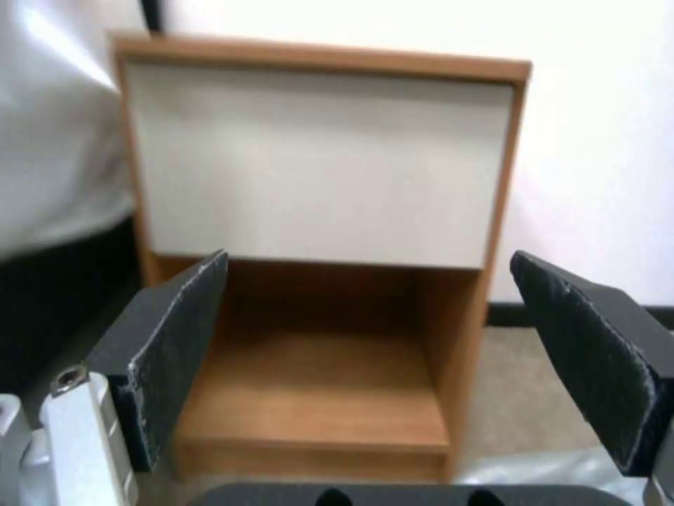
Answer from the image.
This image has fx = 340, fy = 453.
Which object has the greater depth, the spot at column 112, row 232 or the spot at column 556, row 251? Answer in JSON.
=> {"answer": "spot at column 556, row 251"}
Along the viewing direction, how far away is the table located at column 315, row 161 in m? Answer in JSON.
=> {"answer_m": 0.333}
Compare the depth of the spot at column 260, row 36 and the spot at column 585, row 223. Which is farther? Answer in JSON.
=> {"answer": "spot at column 585, row 223"}
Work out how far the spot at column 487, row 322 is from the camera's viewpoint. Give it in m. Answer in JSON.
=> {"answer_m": 0.797}
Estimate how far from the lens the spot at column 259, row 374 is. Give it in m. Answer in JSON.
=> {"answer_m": 0.541}
